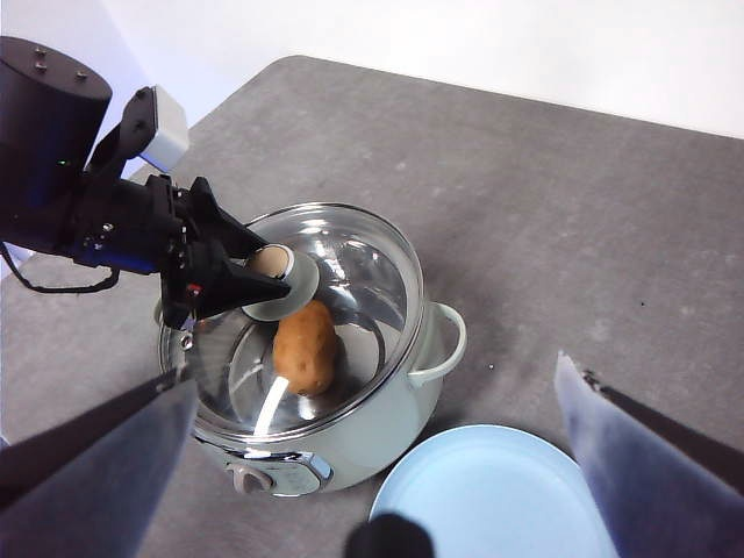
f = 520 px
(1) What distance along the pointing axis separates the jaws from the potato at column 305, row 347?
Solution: 30.1 cm.
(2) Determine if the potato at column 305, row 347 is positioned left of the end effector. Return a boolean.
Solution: True
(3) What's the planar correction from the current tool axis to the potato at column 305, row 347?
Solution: 6.8 cm to the left and 15.6 cm down.
